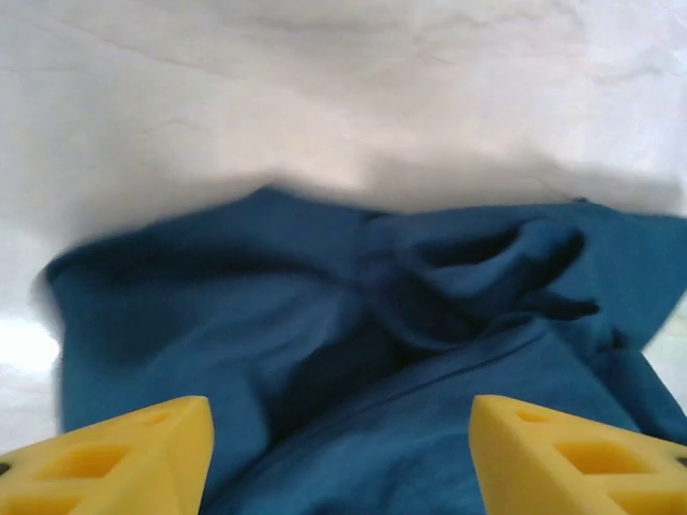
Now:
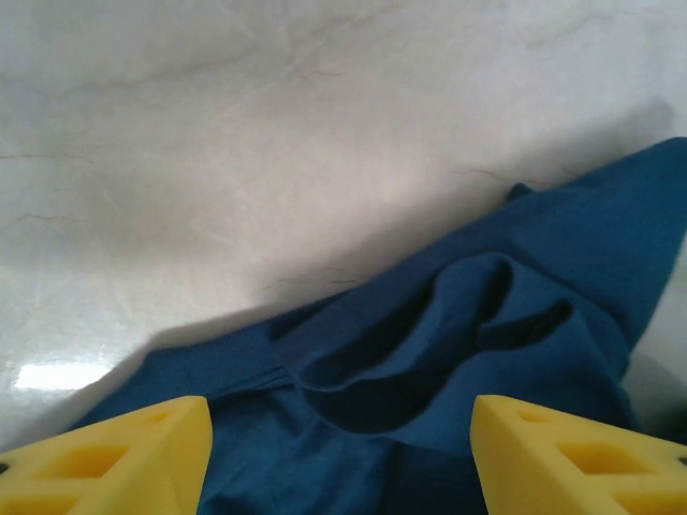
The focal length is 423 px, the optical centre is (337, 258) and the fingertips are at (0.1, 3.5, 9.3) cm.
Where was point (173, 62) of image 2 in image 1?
[332, 19]
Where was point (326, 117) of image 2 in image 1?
[434, 97]
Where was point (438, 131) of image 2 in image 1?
[514, 134]
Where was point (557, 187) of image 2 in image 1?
[607, 207]
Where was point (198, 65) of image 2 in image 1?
[349, 26]
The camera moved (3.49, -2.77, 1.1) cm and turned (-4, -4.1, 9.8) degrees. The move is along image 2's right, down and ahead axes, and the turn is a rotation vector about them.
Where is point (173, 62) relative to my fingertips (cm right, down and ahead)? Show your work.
Match in image 1: (332, 19)
Lens distortion: small
Corrected for the turn = (332, 19) rotated by (4, 4.1, -9.8) degrees = (318, -19)
Shift in x = 318 − 173 = 145 px
Pixels from centre = 318 − 337 = -19 px
Depth = (focal length × move right − pixels from centre × move ahead) ÷ shift = (423 × 3.49 − (-19) × 1.1) ÷ 145 = (1476.27 − (-20.9)) ÷ 145 = 1497.17 ÷ 145 = 10.3 cm
Right of the camera = (x − centre x) × depth ÷ focal length = (173 − 337) × 10.3 ÷ 423 = -4.0 cm
Down from the camera = (y − centre y) × depth ÷ focal length = (62 − 258) × 10.3 ÷ 423 = -4.8 cm
Offset = (right, down, depth) − fingertips = (-4.0, -4.8, 10.3) − (0.1, 3.5, 9.3) = (-4.1, -8.3, 1.0) cm
Between the fingers? no
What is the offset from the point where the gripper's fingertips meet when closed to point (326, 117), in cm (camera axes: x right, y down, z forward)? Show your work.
Match in image 1: (434, 97)
Lens distortion: small
Corrected for the turn = (434, 97) rotated by (4, 4.1, -9.8) degrees = (437, 41)
Shift in x = 437 − 326 = 111 px
Pixels from centre = 437 − 337 = 100 px
Depth = (focal length × move right − pixels from centre × move ahead) ÷ shift = (423 × 3.49 − 100 × 1.1) ÷ 111 = (1476.27 − 110) ÷ 111 = 1366.27 ÷ 111 = 12.3 cm
Right of the camera = (x − centre x) × depth ÷ focal length = (326 − 337) × 12.3 ÷ 423 = -0.3 cm
Down from the camera = (y − centre y) × depth ÷ focal length = (117 − 258) × 12.3 ÷ 423 = -4.1 cm
Offset = (right, down, depth) − fingertips = (-0.3, -4.1, 12.3) − (0.1, 3.5, 9.3) = (-0.4, -7.6, 3.0) cm
Between the fingers? no
